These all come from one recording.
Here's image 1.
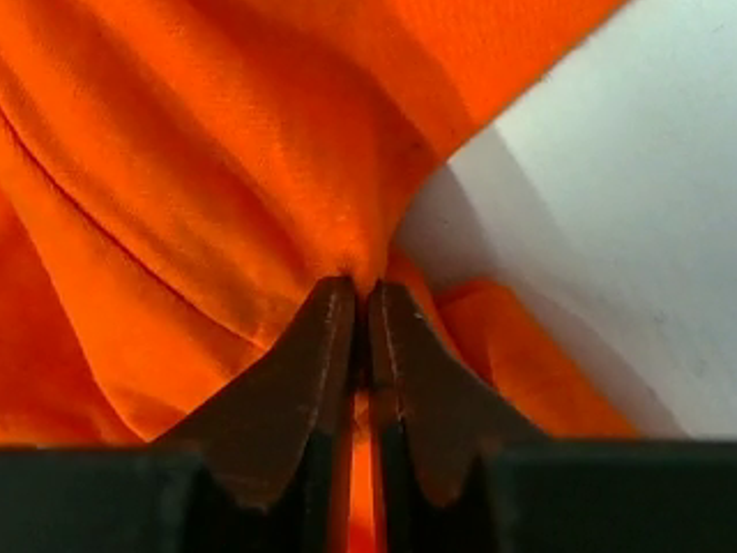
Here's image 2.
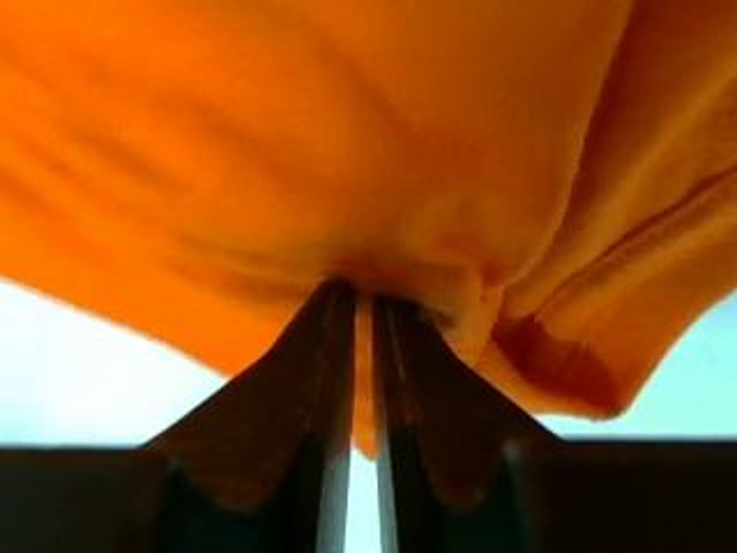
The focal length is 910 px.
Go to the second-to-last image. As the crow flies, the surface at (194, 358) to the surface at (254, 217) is 0.04 m.
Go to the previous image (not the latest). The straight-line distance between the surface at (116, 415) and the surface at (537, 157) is 0.11 m.
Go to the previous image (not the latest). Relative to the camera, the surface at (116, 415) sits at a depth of 0.20 m.
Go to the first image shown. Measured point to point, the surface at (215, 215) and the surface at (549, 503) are 0.13 m apart.
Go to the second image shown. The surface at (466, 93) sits 0.11 m from the camera.
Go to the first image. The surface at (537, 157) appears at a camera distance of 0.15 m.
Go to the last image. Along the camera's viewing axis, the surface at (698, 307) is 0.14 m out.
